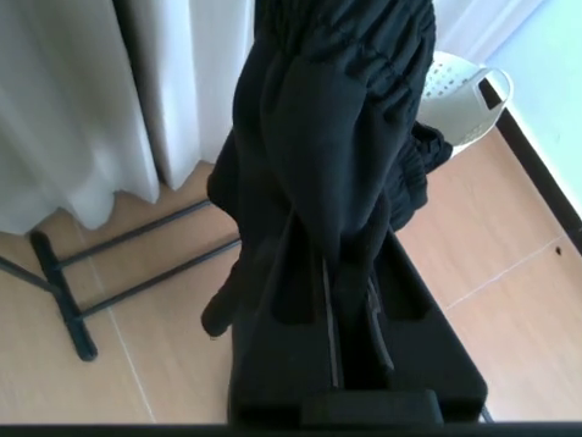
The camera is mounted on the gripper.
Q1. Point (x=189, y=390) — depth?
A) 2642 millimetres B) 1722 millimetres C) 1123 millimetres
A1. C)

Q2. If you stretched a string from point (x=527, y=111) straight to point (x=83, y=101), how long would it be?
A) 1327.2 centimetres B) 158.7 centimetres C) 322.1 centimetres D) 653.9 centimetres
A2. B)

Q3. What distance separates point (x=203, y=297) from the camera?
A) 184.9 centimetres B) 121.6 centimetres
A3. B)

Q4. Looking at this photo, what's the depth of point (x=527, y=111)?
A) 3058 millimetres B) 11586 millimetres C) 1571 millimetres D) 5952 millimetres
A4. C)

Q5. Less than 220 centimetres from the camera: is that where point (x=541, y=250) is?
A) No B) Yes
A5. B)

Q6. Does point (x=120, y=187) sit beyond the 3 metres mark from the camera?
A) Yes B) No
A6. B)

